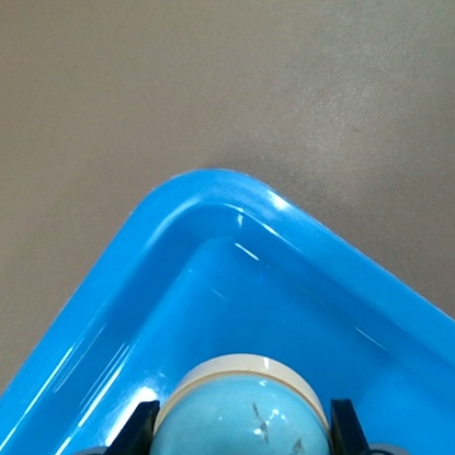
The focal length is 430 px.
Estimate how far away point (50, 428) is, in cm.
17.4
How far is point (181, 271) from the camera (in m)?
0.19
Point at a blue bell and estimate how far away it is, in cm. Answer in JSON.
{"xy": [242, 432], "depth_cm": 11.9}
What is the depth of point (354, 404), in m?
0.19
